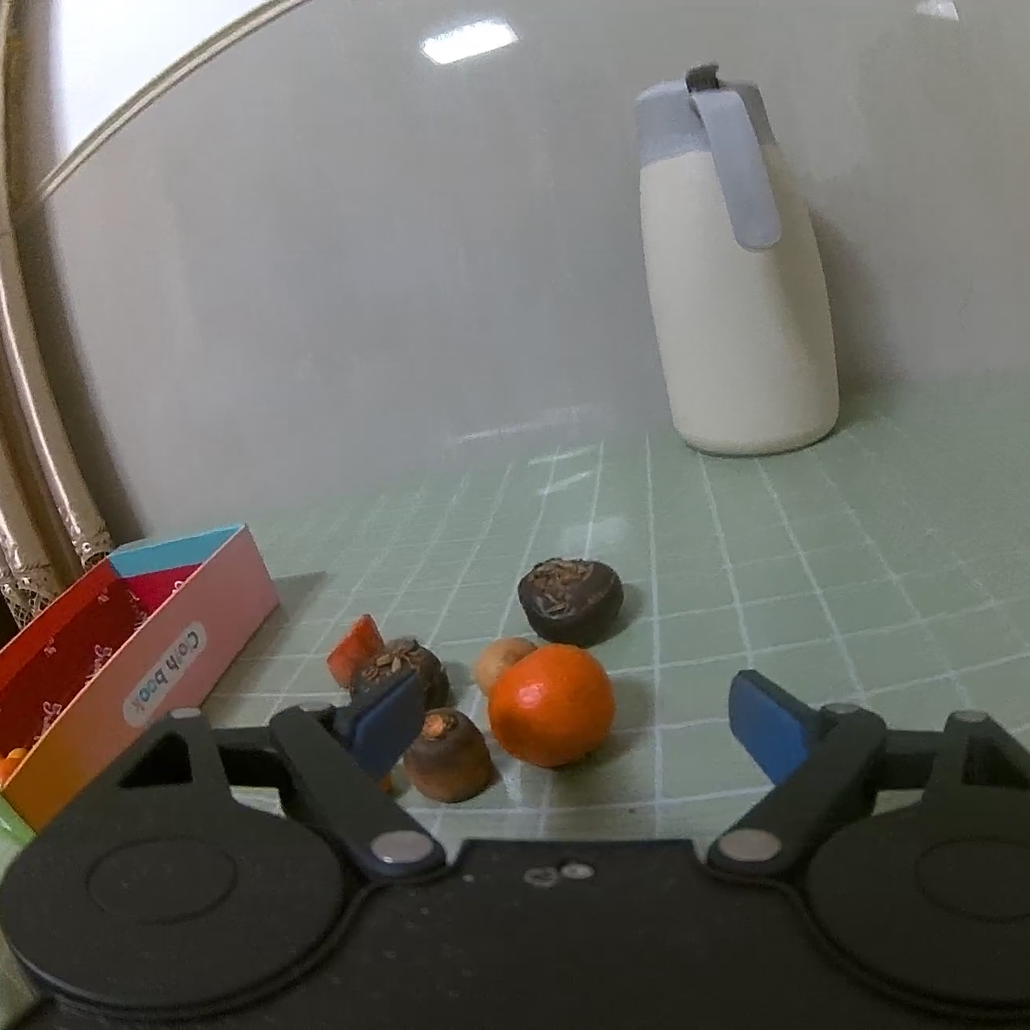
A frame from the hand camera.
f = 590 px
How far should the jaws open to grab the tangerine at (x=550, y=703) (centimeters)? 4.3cm.
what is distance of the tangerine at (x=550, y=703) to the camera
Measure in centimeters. 17.8cm.
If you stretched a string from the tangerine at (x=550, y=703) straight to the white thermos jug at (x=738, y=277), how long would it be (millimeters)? 290mm.
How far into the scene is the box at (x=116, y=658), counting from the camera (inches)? 8.4in.
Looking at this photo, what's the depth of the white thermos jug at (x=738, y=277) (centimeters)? 33.7cm.
